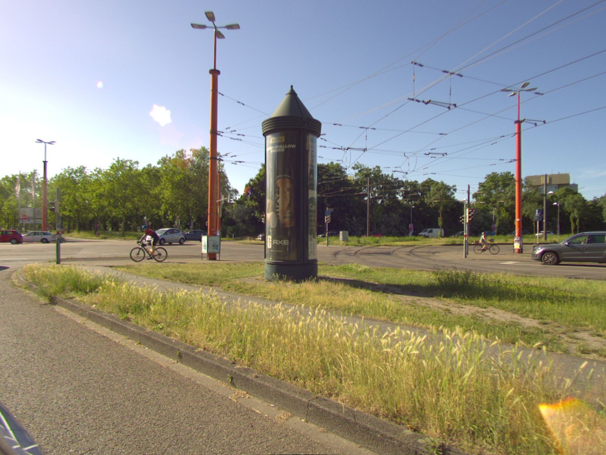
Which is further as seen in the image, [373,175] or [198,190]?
[373,175]

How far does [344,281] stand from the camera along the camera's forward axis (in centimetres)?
960

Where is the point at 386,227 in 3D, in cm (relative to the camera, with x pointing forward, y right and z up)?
(7492, 1643, 5)

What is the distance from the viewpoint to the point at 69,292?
8.08 metres

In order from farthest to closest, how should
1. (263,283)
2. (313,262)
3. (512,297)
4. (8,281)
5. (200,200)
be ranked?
1. (200,200)
2. (8,281)
3. (313,262)
4. (263,283)
5. (512,297)

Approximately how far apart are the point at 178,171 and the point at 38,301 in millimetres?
71975

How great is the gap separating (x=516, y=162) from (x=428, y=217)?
4643 centimetres

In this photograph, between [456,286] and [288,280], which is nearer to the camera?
[456,286]

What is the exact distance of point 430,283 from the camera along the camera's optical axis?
32.2 feet

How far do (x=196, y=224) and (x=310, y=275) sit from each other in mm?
70852

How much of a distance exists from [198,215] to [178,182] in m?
6.96

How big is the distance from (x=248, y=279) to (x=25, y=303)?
5.19m

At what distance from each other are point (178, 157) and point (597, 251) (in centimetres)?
7027

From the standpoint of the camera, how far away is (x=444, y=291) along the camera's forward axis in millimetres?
8776

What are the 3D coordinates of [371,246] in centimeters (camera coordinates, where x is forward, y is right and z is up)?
(4018, 732, -192)

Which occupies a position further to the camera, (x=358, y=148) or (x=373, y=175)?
(x=373, y=175)

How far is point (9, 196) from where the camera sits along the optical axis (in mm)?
68091

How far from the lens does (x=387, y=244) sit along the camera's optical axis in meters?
45.0

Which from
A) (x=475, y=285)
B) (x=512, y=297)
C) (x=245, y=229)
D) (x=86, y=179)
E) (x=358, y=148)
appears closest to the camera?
(x=512, y=297)

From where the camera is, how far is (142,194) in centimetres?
7096

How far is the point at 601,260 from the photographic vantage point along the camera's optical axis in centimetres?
1780

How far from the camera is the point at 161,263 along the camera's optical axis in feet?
58.9

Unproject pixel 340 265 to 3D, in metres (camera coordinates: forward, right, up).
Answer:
(16.29, 1.62, -1.57)
